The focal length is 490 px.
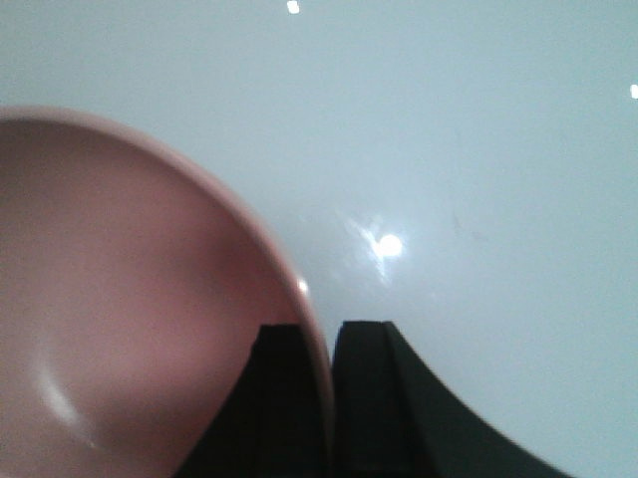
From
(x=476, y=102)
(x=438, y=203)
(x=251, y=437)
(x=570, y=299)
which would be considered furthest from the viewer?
(x=476, y=102)

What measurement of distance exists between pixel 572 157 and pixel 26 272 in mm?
415

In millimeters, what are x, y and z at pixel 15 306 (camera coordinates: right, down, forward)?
(-91, 24, 150)

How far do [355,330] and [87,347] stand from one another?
3.61 inches

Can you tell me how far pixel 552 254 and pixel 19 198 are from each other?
351 millimetres

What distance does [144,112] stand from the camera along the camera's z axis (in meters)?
0.485

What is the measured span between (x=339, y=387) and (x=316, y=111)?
40.6 centimetres

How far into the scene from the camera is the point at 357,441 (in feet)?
0.259

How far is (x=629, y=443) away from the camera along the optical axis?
297 millimetres

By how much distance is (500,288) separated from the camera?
0.359 m

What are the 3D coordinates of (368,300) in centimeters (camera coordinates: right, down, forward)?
(3.8, 5.3, 35.9)

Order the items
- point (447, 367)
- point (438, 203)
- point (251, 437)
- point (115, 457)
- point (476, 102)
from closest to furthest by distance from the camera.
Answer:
point (251, 437)
point (115, 457)
point (447, 367)
point (438, 203)
point (476, 102)

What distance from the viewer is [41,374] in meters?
0.152

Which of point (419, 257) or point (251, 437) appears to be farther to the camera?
point (419, 257)

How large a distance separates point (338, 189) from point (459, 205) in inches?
3.94

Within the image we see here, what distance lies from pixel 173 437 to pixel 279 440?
86 mm

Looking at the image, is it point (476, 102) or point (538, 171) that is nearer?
point (538, 171)

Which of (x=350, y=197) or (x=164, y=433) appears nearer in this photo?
(x=164, y=433)

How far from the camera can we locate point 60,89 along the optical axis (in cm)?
51.1

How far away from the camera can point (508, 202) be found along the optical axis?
15.73 inches

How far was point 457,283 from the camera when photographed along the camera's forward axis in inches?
14.27

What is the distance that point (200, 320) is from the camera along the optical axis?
6.00 inches

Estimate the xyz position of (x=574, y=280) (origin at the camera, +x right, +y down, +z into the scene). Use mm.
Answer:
(187, 38, 359)
